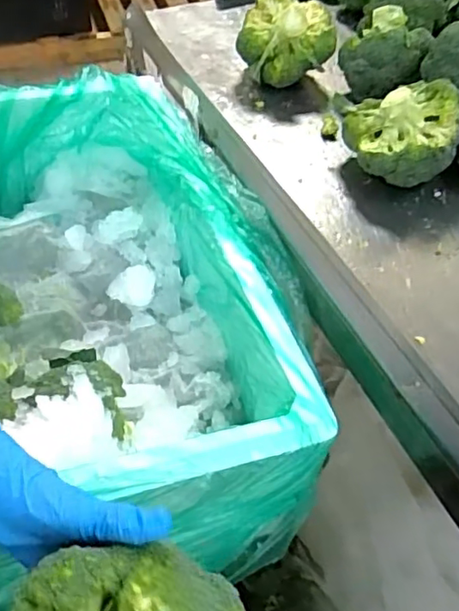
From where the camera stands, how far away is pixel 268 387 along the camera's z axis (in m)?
0.557

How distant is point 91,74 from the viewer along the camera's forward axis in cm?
72.7

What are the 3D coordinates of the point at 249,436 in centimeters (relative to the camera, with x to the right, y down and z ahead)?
(1.6, 10.5, 47.6)

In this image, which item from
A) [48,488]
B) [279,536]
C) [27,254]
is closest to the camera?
[48,488]

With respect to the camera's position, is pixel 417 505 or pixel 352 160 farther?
pixel 417 505

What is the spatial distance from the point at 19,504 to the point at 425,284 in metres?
0.423

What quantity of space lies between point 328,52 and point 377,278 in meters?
0.301

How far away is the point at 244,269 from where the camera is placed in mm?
575

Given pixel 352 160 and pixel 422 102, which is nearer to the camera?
pixel 422 102

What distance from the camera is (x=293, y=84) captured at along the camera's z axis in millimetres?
739

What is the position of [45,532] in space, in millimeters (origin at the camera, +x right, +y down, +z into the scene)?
(-103, 126, 324)

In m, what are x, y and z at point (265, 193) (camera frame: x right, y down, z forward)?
(0.038, -0.119, 0.626)

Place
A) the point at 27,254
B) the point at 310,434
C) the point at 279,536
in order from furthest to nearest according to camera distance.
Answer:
the point at 27,254 → the point at 279,536 → the point at 310,434

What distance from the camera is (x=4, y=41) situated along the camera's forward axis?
1.840 m

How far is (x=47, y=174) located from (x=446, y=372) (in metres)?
0.552

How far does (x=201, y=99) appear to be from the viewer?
2.283 ft

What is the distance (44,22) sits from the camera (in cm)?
179.2

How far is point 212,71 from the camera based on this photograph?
2.498 ft

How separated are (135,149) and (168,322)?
8.17 inches

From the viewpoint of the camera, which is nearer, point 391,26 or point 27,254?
point 391,26

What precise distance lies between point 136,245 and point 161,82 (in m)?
0.217

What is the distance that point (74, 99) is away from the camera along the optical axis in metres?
0.730

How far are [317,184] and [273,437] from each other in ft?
0.997
